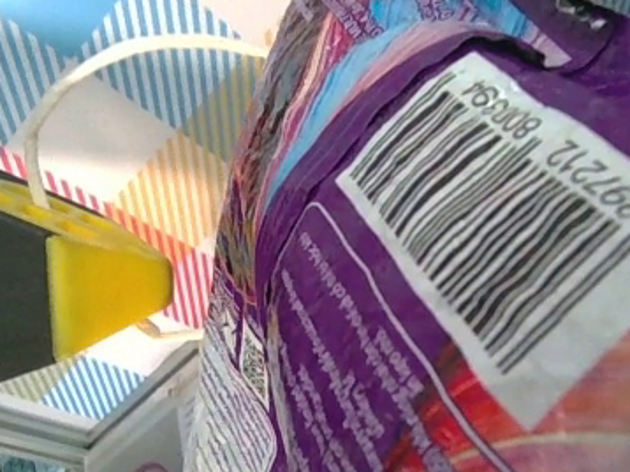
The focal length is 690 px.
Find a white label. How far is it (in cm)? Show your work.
Position in the image: (537, 242)
Endpoints: (428, 305), (601, 138)
Size in pixels = sqrt((601 - 428)^2 + (305 - 138)^2) = 240 px
Real size ≈ 1.8 cm
Depth = focal length * real size / size in pixels = 690 * 1.8 / 240 = 5.2 cm
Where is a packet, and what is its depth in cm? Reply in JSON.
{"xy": [565, 347], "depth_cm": 4.7}
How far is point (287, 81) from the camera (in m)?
0.08
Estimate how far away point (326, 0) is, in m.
0.09
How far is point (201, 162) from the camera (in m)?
0.55
